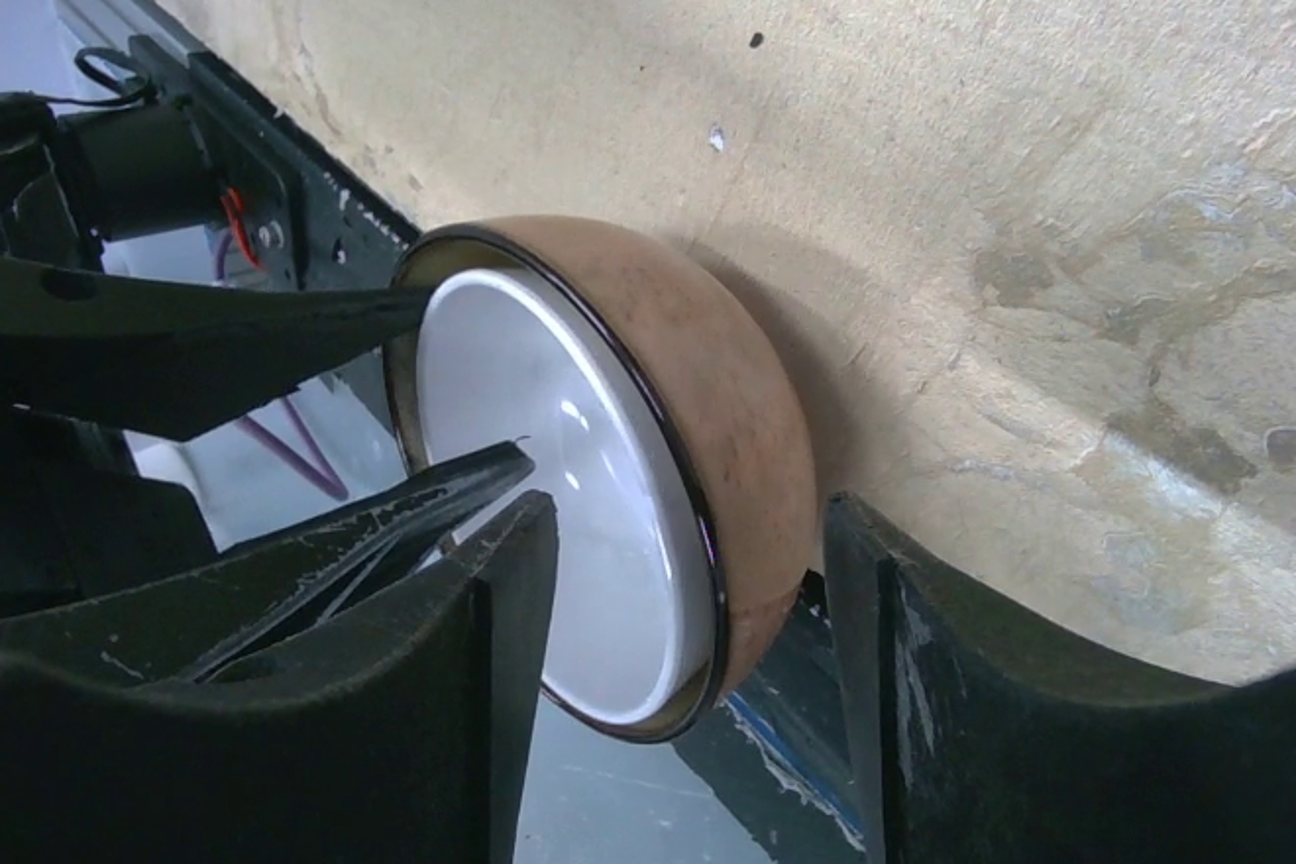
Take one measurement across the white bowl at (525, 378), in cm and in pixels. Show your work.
True size ≈ 10.2 cm
Opposite edges: (456, 274), (673, 692)
Size in the image = sqrt((673 - 456)^2 + (692 - 274)^2) = 471 px
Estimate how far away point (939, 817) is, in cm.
8.0
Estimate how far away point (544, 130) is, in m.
0.253
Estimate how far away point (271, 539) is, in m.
0.165
